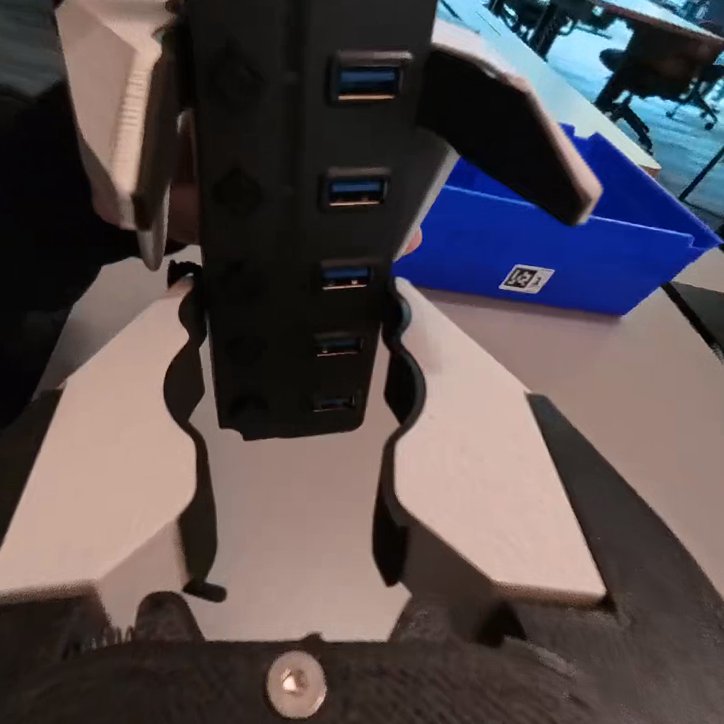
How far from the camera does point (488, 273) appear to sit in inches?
18.16

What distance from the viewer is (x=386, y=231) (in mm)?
119

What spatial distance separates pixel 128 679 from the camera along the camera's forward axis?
50 mm

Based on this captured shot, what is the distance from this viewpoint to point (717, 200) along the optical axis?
11.661 ft

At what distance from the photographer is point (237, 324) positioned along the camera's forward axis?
0.414 ft

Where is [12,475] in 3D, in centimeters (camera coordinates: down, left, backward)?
(1.6, 5.2, -7.0)

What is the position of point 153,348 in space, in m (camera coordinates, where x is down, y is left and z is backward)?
(-0.003, 0.042, -0.097)

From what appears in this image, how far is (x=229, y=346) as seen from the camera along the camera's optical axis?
5.15 inches

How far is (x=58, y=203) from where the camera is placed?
20.1 cm

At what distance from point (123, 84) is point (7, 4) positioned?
130.59 inches

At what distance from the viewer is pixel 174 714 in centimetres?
4.8

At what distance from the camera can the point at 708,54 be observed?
313.2 cm

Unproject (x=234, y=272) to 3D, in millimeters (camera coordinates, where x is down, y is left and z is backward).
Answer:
(-22, 31, -117)
